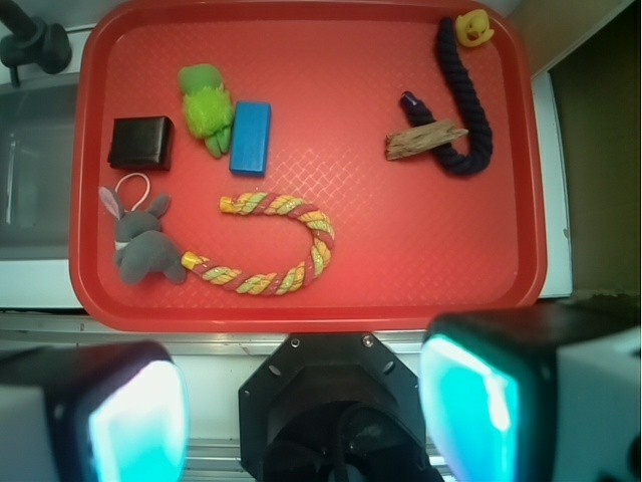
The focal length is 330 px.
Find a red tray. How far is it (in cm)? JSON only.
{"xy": [302, 316], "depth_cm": 26.2}
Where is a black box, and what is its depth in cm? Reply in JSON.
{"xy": [139, 142], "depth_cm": 26.1}
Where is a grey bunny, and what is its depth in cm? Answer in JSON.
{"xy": [143, 247], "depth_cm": 24.4}
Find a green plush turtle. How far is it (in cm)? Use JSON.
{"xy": [205, 105], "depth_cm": 25.5}
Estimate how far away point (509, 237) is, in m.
0.283
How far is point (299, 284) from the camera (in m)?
0.264
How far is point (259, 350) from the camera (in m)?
0.272
